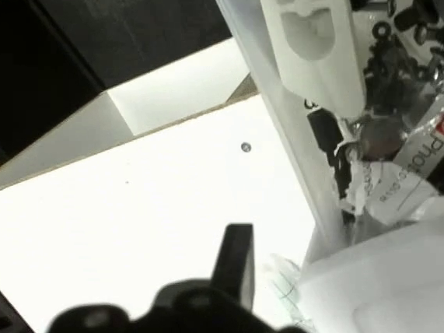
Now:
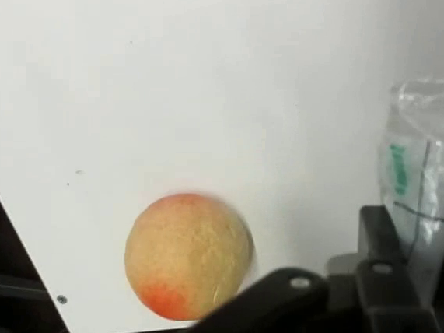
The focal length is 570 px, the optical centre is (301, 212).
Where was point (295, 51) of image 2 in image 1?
[206, 258]
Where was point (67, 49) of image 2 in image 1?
[67, 264]
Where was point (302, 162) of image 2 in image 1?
hidden
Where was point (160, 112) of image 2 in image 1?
[132, 294]
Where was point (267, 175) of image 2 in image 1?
hidden
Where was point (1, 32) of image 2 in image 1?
[26, 257]
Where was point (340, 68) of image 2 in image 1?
hidden
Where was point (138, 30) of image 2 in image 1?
[108, 252]
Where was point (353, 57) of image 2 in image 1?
hidden
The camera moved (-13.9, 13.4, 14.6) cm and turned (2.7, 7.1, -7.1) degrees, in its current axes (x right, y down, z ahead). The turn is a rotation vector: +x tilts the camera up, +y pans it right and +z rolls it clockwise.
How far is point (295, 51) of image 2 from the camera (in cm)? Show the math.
In image 1: (206, 258)
Lens distortion: small
Corrected for the turn = (206, 258) rotated by (-2.7, -7.1, 7.1) degrees = (124, 270)
Disparity in y = 270 - 51 = 219 px
Pixels from centre = 270 - 212 = 58 px
Depth = (focal length × move down - pixels from centre × move ahead) / disparity = (570 × 13.4 - 58 × 14.6) / 219 = (7638 - 846.8) / 219 = 6791.2 / 219 = 31.0 cm
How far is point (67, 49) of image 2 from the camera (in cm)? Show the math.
In image 1: (67, 264)
Lens distortion: small
Corrected for the turn = (67, 264) rotated by (-2.7, -7.1, 7.1) degrees = (-28, 259)
Disparity in y = 259 - 49 = 210 px
Pixels from centre = 259 - 212 = 47 px
Depth = (focal length × move down - pixels from centre × move ahead) / disparity = (570 × 13.4 - 47 × 14.6) / 210 = (7638 - 686.2) / 210 = 6951.8 / 210 = 33.1 cm
